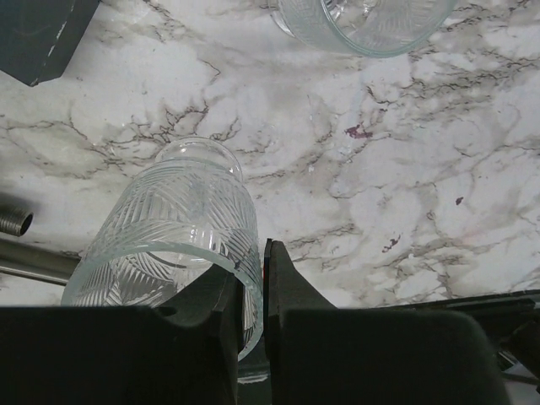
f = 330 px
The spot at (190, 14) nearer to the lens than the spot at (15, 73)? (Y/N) N
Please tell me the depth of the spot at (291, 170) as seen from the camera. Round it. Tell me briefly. I'd estimate 28 centimetres.
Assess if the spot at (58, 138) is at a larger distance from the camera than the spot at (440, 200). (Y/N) N
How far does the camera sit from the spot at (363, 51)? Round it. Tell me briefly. I'd estimate 14 centimetres.
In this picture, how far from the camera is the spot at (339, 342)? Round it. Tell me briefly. Around 3 centimetres.
